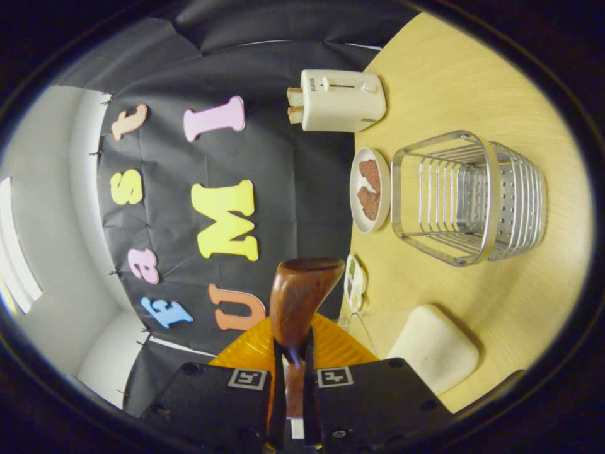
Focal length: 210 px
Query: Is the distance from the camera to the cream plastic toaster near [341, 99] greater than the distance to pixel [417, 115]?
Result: Yep.
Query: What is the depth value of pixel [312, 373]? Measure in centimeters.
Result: 6.4
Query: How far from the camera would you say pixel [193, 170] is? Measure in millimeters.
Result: 779
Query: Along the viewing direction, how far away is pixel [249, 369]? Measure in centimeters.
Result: 6.0
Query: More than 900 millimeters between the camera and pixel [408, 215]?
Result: Nope.
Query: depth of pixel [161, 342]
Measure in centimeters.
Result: 104.3
